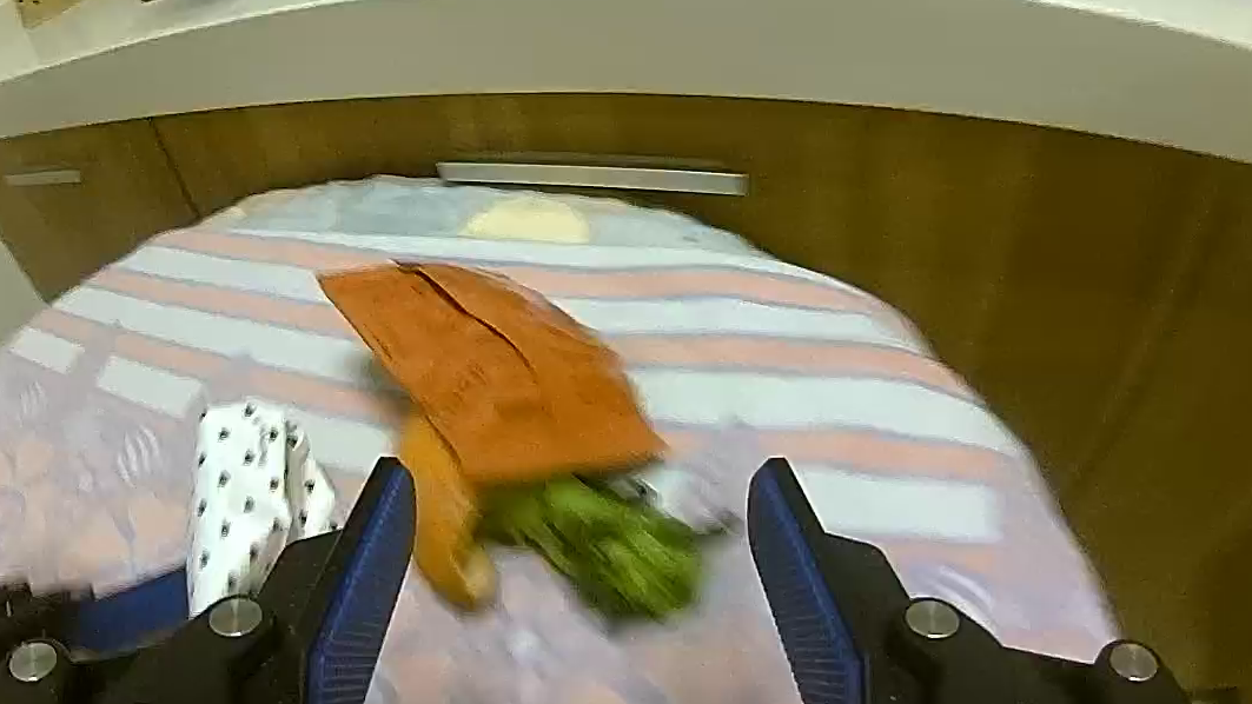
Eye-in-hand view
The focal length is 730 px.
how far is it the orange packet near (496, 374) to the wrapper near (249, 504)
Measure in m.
Close to 0.079m.
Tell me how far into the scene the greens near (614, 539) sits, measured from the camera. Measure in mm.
It's roughly 180mm from the lens.
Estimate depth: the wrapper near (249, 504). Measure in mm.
About 179mm from the camera.
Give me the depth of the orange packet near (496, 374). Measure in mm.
It's roughly 189mm from the lens.
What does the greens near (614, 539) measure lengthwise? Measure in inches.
It's about 2.3in long.
